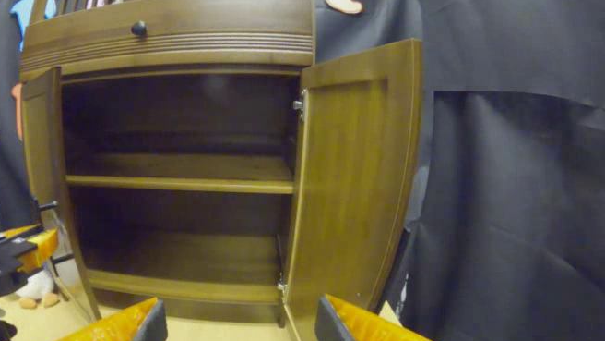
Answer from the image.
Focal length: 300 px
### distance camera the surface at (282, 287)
49 centimeters

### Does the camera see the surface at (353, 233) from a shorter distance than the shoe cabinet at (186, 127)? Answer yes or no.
yes

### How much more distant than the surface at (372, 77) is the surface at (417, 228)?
90 centimeters

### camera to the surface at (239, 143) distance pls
70 centimeters

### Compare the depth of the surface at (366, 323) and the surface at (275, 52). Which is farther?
the surface at (275, 52)

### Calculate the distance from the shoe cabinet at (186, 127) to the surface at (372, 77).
55 centimeters

